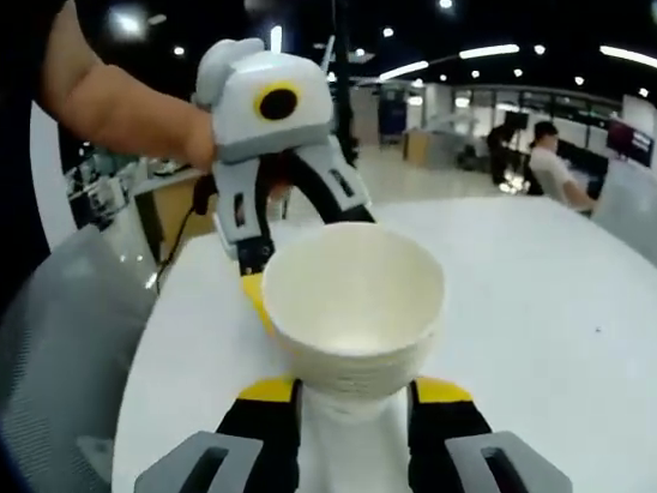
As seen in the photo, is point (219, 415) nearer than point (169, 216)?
Yes

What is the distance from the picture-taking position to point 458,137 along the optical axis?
14.019 ft

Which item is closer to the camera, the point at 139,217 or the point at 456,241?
the point at 456,241

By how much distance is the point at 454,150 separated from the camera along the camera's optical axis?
4.41 metres

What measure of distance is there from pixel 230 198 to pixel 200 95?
0.252ft

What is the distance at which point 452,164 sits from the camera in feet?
14.99

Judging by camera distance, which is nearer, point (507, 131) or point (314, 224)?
point (314, 224)

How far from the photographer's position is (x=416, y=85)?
4.51 m

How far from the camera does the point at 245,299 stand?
31.8cm

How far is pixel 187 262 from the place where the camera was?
1.382 feet

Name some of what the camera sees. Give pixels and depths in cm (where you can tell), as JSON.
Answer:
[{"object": "white table", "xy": [555, 335], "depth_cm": 20.0}, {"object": "grey mesh chair", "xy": [40, 335]}]

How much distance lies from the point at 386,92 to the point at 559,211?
5.45m

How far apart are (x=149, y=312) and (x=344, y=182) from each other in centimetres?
33.9

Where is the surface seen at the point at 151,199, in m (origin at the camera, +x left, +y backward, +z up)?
(1.418, -1.651, 0.399)

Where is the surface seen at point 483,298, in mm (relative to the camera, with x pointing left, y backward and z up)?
(-200, -280, -64)

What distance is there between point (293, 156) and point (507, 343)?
0.28 m

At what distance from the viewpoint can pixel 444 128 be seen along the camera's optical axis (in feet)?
15.11

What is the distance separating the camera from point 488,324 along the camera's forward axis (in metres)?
0.24
